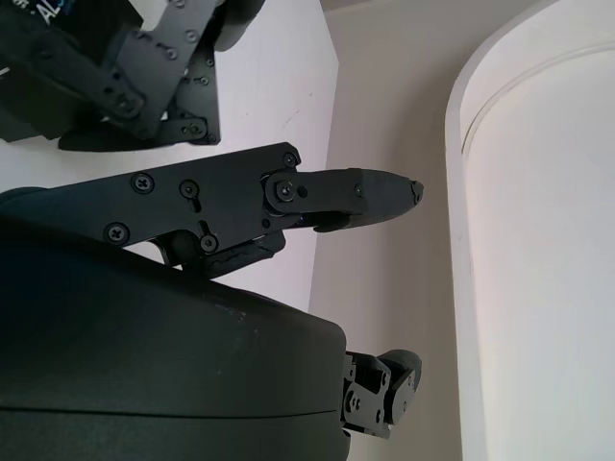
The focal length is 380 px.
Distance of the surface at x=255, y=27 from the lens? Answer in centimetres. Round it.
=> 57 cm
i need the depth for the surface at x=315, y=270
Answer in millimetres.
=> 838 mm
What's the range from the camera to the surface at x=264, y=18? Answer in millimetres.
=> 595 mm
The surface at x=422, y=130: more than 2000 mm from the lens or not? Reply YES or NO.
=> NO
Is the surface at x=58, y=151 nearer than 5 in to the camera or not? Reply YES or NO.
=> NO
